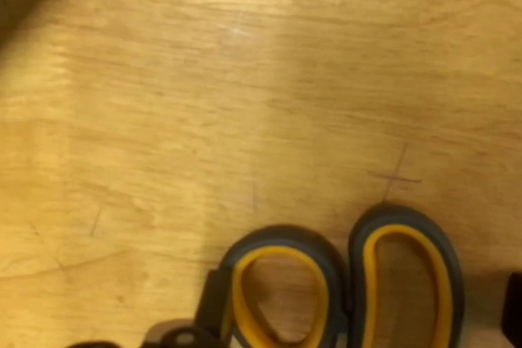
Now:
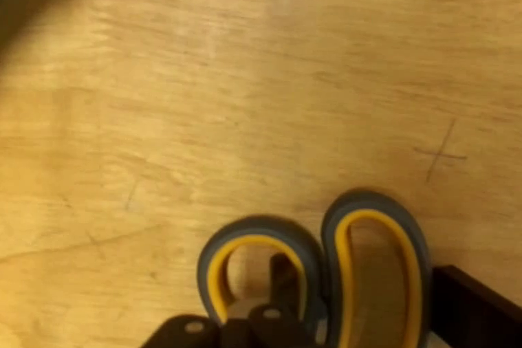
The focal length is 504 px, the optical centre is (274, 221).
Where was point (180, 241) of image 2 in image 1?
[145, 265]
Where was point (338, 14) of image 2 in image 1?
[287, 42]
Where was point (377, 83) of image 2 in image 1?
[329, 109]
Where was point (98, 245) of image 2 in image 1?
[67, 271]
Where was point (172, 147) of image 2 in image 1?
[133, 175]
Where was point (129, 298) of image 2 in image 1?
[99, 321]
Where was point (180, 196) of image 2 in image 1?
[143, 222]
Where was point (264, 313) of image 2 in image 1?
on the gripper
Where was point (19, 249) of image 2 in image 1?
out of view
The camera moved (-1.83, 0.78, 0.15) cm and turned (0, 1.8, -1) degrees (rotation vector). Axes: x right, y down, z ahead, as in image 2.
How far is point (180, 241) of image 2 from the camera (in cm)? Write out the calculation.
Same point in image 1: (145, 265)
Lens distortion: small
Corrected for the turn = (145, 265) rotated by (0, -1.8, 1) degrees = (127, 263)
Shift in x = 127 - 180 = -53 px
Pixels from centre = 127 - 274 = -147 px
Depth = (focal length · move right - pixels from centre · move ahead) / shift = (504 · (-1.83) - (-147) · 0.15) / (-53) = (-922.32 - (-22.05)) / (-53) = -900.27 / (-53) = 17.0 cm
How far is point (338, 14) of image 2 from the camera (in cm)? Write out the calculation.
Same point in image 1: (287, 42)
Lens distortion: small
Corrected for the turn = (287, 42) rotated by (0, -1.8, 1) degrees = (274, 42)
Shift in x = 274 - 338 = -64 px
Pixels from centre = 274 - 274 = 0 px
Depth = (focal length · move right - pixels from centre · move ahead) / shift = (504 · (-1.83) - 0 · 0.15) / (-64) = (-922.32 - 0) / (-64) = -922.32 / (-64) = 14.4 cm
